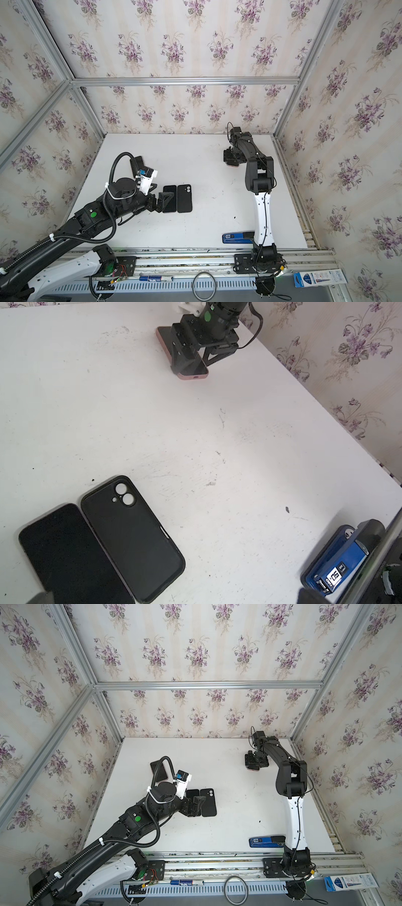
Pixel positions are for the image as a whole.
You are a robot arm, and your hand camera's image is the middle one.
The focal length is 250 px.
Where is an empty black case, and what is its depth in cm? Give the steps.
Position in the image: (134, 539)
Edges: (100, 486), (166, 587)
Size in the image = √((166 - 100)² + (587 - 486)²) = 121 px
Physical size ≈ 15.3 cm
Depth = focal length × physical size / size in the image = 250 × 15.3 / 121 = 31.6 cm
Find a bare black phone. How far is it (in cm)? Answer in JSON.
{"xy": [76, 578], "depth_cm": 28.6}
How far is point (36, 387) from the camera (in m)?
0.405
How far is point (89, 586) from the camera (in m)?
0.285
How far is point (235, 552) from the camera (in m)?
0.362
